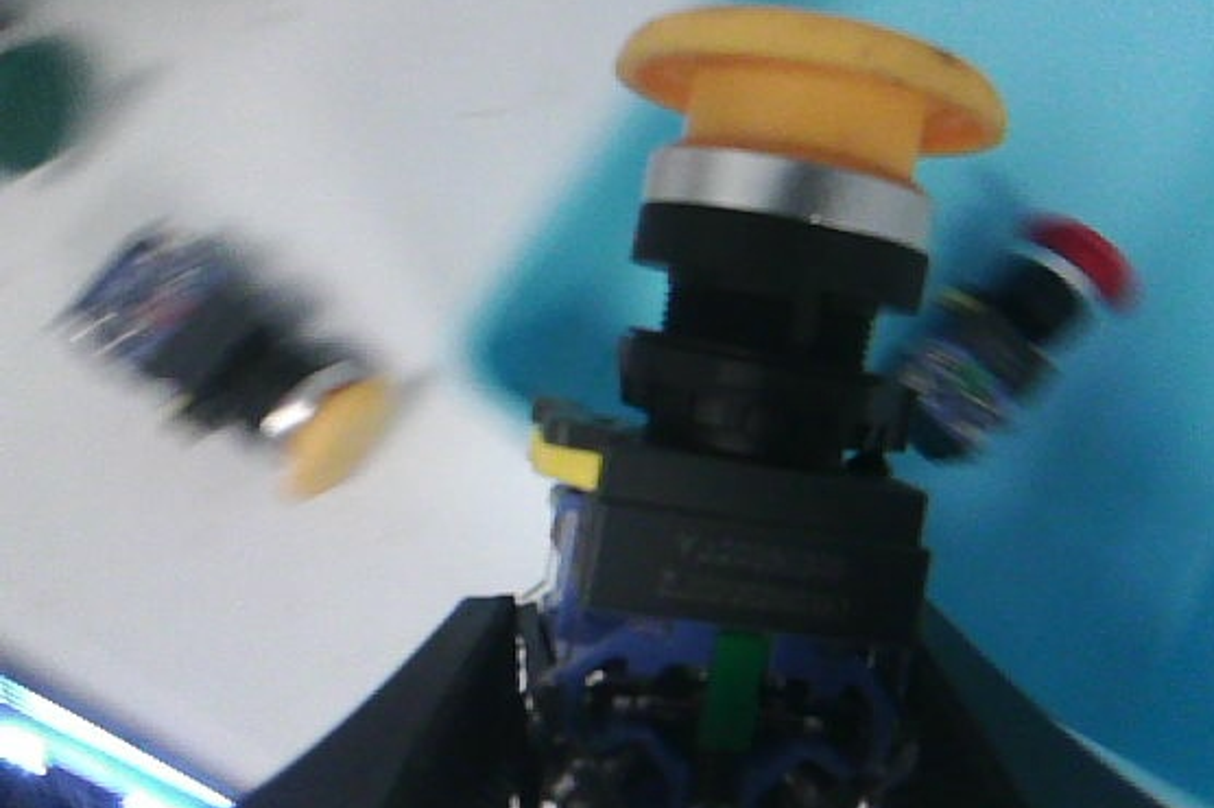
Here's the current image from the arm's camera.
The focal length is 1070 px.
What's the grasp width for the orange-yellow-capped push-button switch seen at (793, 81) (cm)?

1.2 centimeters

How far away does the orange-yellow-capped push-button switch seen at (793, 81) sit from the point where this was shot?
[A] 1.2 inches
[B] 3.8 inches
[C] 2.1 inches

[B]

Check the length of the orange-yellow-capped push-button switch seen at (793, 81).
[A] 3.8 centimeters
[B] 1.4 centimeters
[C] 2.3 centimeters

[A]

